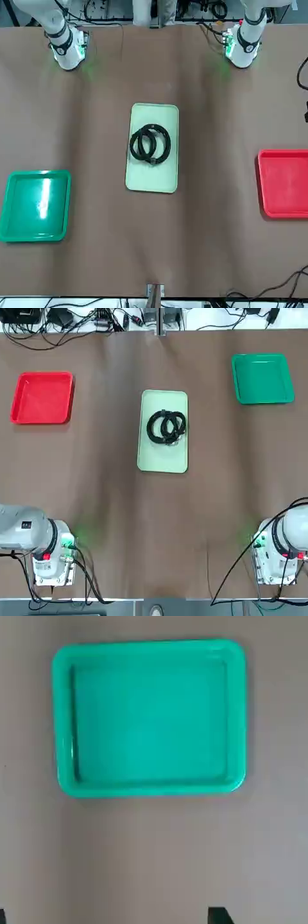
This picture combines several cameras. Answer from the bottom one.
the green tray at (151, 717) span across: 13.4 inches
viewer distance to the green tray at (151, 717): 24.5 inches
